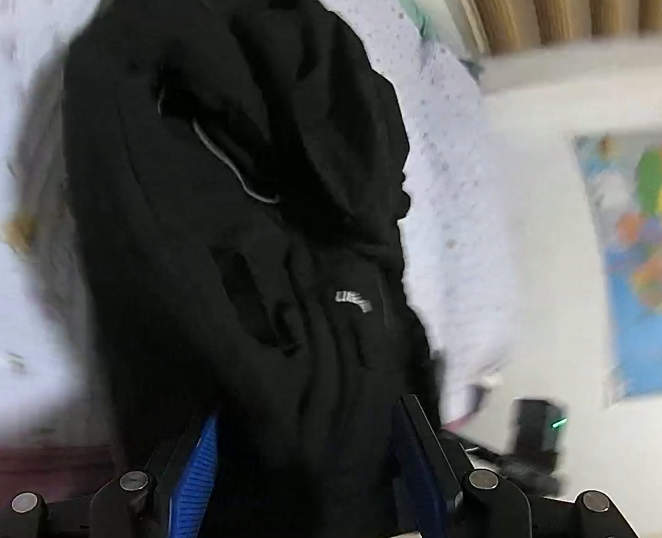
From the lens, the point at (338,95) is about 0.289 meters away.
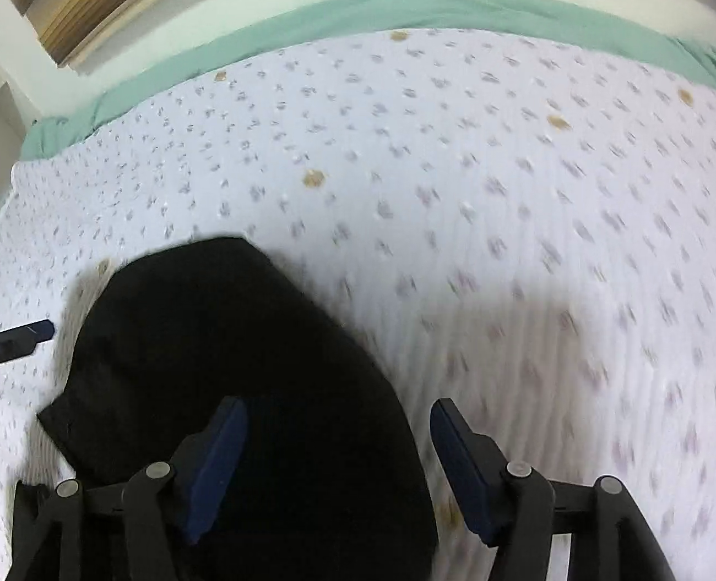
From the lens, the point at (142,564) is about 0.038 meters away.
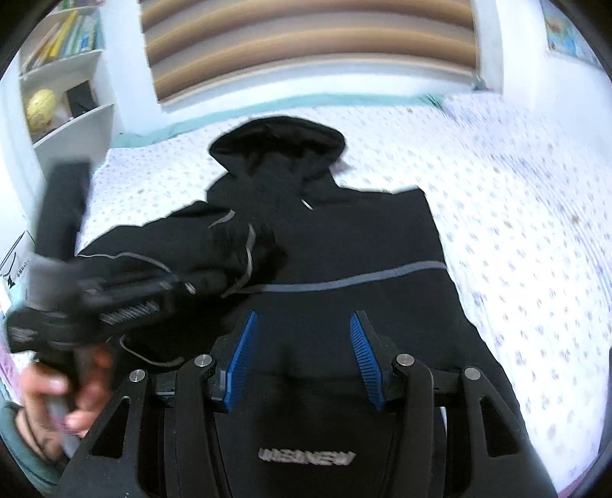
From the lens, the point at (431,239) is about 0.231 meters away.
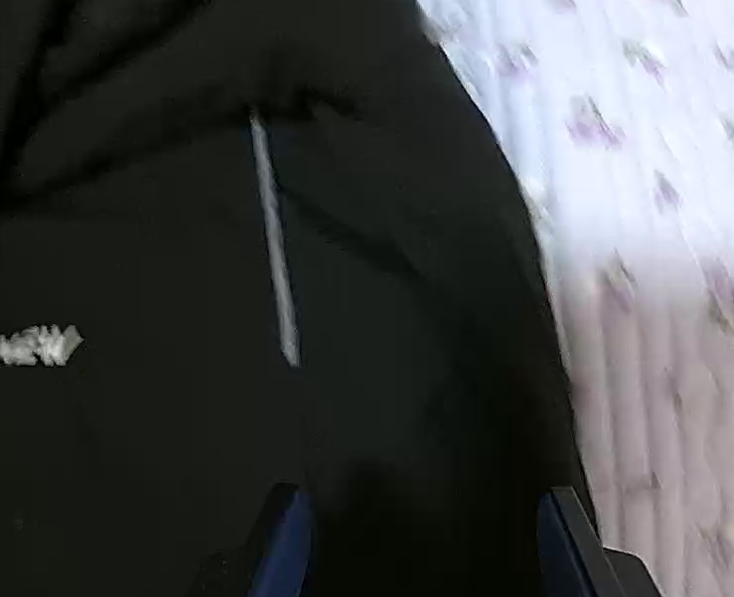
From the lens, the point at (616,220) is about 0.189 meters away.
